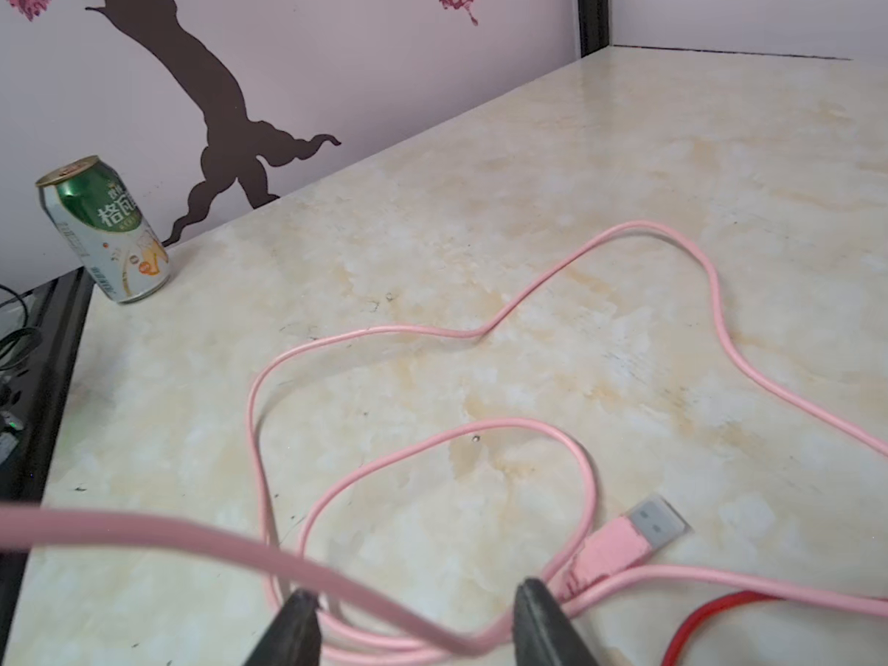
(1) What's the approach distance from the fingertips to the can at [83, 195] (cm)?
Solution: 35.5
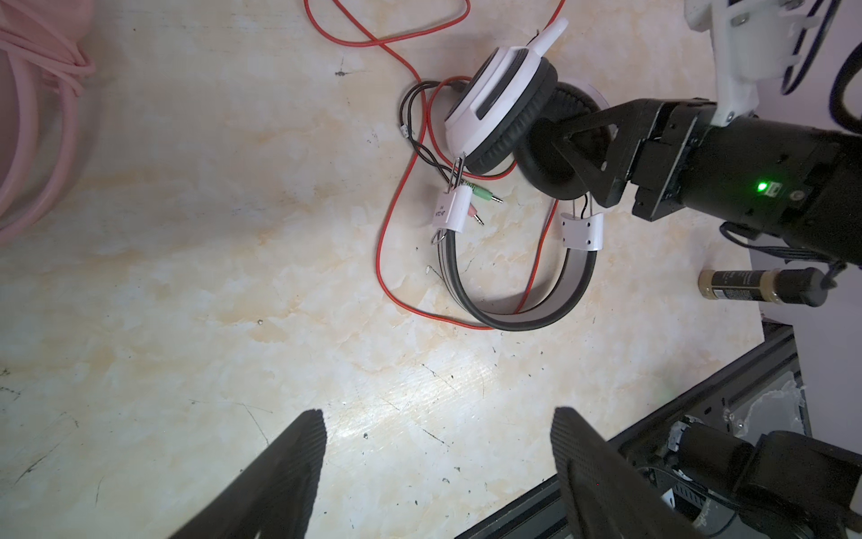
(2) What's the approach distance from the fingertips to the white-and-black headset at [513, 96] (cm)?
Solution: 18.8
